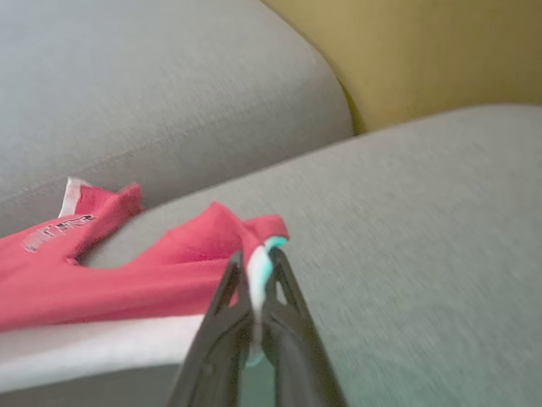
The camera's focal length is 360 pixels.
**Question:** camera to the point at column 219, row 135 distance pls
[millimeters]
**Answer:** Depth: 392 millimeters.

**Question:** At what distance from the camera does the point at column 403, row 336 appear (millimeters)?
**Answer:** Looks like 166 millimeters.

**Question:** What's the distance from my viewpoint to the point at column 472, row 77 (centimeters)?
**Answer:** Its depth is about 38.2 centimeters.

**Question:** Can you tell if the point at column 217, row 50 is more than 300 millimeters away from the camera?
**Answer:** yes

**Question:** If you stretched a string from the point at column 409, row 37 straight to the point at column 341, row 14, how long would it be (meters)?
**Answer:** Around 0.113 meters, point to point.

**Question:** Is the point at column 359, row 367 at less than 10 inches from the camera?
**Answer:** yes

